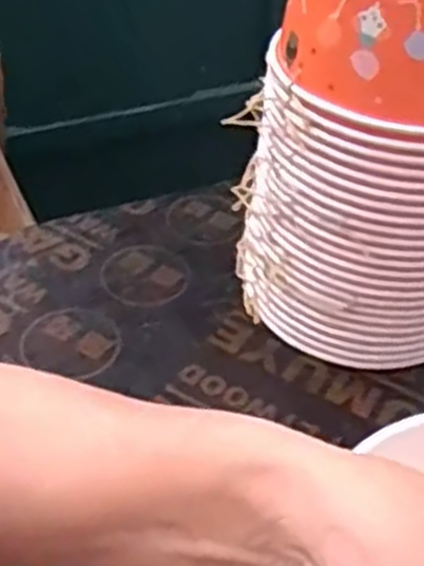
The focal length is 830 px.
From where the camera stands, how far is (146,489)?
0.284 metres

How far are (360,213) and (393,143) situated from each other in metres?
0.051

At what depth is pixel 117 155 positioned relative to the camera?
1.524m

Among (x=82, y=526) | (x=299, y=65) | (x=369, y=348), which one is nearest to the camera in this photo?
(x=82, y=526)

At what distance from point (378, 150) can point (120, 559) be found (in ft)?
0.834

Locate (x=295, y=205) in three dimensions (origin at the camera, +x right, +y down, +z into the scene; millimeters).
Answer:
(51, -47, 495)

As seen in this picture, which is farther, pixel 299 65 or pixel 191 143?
pixel 191 143

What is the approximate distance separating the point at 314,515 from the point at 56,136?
1.318 metres

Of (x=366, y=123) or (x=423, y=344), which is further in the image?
(x=423, y=344)

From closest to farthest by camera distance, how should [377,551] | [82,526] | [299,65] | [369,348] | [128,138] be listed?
1. [377,551]
2. [82,526]
3. [299,65]
4. [369,348]
5. [128,138]

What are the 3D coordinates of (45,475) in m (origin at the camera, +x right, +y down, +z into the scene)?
(-0.057, 0.065, 0.296)

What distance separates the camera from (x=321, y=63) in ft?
1.438

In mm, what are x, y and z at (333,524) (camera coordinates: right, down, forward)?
(35, 68, 242)

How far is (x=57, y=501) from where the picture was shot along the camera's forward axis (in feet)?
0.974

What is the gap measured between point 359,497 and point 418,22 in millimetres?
255

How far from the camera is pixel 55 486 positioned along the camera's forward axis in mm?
296

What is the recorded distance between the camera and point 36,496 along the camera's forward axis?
11.79 inches

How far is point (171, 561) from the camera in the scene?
28.9cm

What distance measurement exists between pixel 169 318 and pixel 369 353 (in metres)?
0.135

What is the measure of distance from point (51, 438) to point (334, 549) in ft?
0.366

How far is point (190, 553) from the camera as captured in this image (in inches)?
11.12

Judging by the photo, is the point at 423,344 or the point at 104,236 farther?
the point at 104,236

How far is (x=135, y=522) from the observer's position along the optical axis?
0.290m
